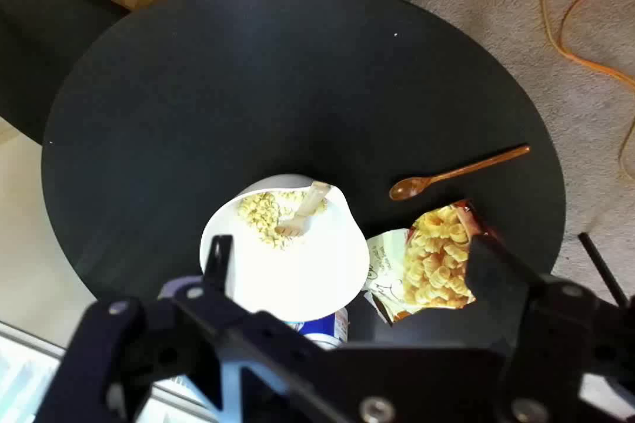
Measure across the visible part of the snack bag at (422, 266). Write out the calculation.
Physical span ≈ 17.4 cm
Edge pixels: (413, 222), (432, 308)
Span in the image = √((432 − 413)² + (308 − 222)²) = 88 px
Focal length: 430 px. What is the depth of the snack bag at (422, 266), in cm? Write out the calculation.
Distance = focal length × physical span ÷ span in the image = 430 × 17.4 ÷ 88 = 85.0 cm
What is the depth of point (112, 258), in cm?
102.7
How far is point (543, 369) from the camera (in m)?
0.08
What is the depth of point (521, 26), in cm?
124.8
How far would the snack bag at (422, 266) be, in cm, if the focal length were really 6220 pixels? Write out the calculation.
Distance = focal length × physical span ÷ span in the image = 6220 × 17.4 ÷ 88 = 1229.9 cm
